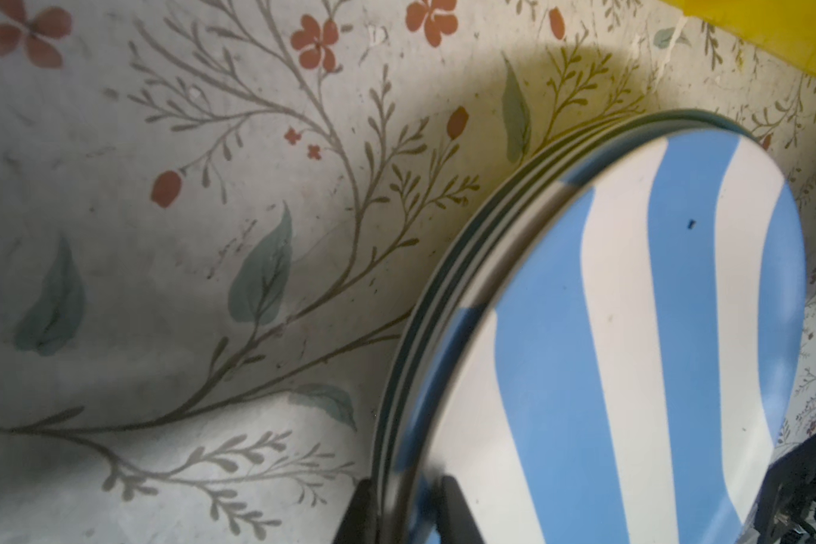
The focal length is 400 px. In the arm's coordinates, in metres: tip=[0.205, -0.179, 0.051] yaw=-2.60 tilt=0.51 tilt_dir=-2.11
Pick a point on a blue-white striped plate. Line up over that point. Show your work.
Blue-white striped plate: pixel (612, 406)
Spot straight below the gripper: (401, 503)
Offset right in the picture ≈ 0.082 m
Offset up in the picture ≈ -0.001 m
Picture right, in the arm's axes = (cos(yaw), sin(yaw)) = (cos(-2.60), sin(-2.60)) = (-0.857, -0.516)
Picture up, in the arm's axes = (-sin(yaw), cos(yaw)) = (0.516, -0.857)
Move = offset right · picture right + offset up · picture up = 0.082 · (-0.857, -0.516) + (-0.001) · (0.516, -0.857) = (-0.071, -0.041) m
New position = tip + move = (0.205, -0.179) + (-0.071, -0.041) = (0.134, -0.220) m
Length of the move = √((-0.071)² + (-0.041)²) = 0.082 m
Already lined up (within 0.02 m)? 0.082 ≥ 0.02, so no
